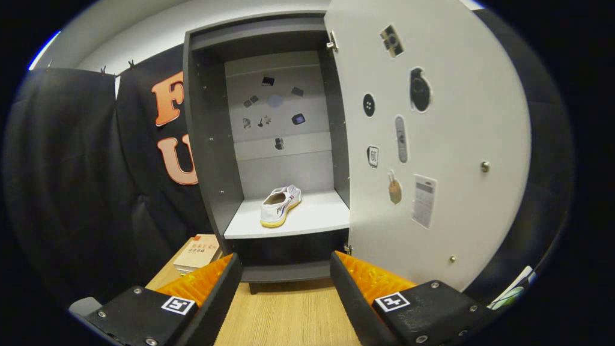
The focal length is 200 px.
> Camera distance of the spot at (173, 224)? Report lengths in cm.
Around 95.3 centimetres.
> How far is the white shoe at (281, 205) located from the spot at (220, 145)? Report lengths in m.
Estimated: 0.271 metres.
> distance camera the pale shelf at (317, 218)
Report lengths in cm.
That's 51.4 centimetres.
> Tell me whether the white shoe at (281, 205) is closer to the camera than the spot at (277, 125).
yes
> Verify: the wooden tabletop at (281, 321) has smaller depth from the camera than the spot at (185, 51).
no
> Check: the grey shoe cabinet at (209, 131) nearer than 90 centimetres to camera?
yes
